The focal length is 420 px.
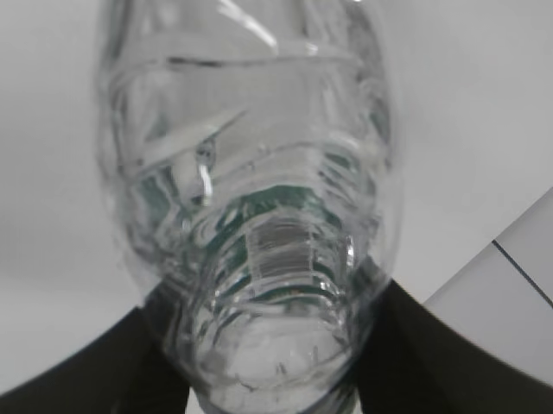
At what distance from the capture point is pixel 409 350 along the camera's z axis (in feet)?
0.240

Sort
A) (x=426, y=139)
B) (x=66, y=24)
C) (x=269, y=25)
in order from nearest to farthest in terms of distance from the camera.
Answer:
(x=66, y=24)
(x=269, y=25)
(x=426, y=139)

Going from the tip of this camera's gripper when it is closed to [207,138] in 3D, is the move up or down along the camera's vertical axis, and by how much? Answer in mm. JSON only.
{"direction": "up", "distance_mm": 57}

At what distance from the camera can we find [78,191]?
0.254 m

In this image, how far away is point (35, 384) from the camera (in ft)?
0.211

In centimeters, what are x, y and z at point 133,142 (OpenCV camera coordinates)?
(-8.4, -2.8, 24.6)

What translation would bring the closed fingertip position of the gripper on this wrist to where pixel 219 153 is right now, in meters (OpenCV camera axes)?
(-0.035, -0.049, 0.136)

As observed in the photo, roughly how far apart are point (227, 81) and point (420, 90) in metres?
0.130

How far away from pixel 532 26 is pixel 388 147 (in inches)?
4.63

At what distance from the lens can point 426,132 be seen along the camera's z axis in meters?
0.308

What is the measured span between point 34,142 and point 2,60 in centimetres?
4.6

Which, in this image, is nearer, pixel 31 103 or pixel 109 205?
pixel 31 103

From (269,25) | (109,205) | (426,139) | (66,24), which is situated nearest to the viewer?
(66,24)

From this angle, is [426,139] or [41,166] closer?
[41,166]

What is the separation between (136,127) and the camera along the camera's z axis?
242 millimetres

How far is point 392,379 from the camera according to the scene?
8.0cm

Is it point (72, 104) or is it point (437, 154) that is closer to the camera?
point (72, 104)

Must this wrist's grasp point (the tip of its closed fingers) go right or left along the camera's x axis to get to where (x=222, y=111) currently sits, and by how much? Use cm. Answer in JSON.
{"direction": "left", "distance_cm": 3.2}

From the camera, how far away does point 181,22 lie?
21.6 cm

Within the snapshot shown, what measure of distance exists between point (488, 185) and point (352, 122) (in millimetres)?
162

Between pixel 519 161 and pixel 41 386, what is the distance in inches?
15.17

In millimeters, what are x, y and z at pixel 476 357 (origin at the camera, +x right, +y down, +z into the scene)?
(33, 28, 71)

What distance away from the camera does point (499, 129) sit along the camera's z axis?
32.8 cm

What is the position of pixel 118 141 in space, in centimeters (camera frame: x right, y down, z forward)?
(-9.1, -2.8, 24.3)

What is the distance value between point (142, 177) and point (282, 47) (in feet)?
0.371

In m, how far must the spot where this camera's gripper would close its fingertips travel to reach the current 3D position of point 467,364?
0.061

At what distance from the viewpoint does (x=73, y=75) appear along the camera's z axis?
0.694 ft
